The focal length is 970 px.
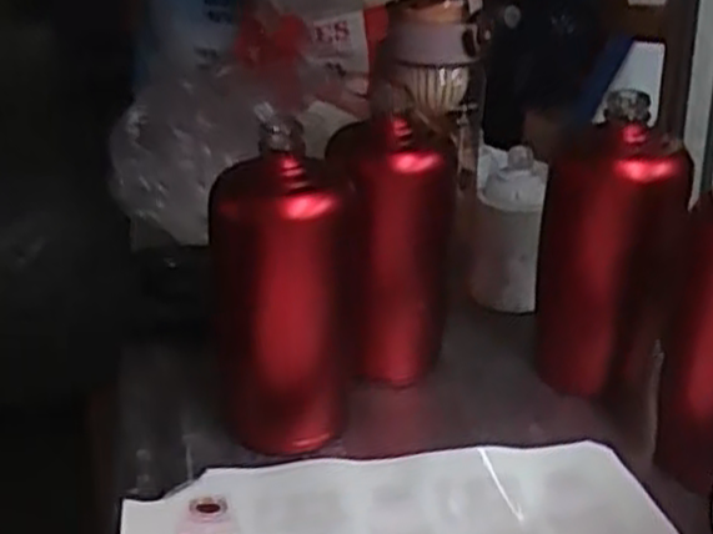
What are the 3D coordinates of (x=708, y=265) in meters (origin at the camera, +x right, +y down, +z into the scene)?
(0.188, -0.001, 0.526)

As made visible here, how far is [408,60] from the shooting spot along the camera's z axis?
0.648m

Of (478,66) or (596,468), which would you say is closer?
(596,468)

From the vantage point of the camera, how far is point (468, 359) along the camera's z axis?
69.4 centimetres

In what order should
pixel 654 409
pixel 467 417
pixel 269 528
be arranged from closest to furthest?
1. pixel 269 528
2. pixel 654 409
3. pixel 467 417

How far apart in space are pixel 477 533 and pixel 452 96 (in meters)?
0.308

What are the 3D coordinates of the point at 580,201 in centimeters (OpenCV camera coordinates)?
(13.5, -4.0, 59.3)

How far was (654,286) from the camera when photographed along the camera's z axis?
58.3 cm

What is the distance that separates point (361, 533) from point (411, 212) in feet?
0.690

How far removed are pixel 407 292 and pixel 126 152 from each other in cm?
29.3

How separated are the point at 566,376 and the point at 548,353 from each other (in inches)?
0.74

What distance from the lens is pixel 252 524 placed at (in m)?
0.492

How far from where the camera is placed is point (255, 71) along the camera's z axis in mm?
920

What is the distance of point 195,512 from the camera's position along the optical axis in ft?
1.619

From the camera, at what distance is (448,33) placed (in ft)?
2.085

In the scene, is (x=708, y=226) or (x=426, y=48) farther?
(x=426, y=48)

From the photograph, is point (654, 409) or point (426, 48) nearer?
point (654, 409)

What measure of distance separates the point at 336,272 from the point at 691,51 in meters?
0.276

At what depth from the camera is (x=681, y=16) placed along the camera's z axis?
0.634 m

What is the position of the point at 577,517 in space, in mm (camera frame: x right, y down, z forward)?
(113, 128, 500)

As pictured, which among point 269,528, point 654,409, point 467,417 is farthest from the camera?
point 467,417

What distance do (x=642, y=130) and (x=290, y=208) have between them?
21.8 centimetres

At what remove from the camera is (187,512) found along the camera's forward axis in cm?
49.3
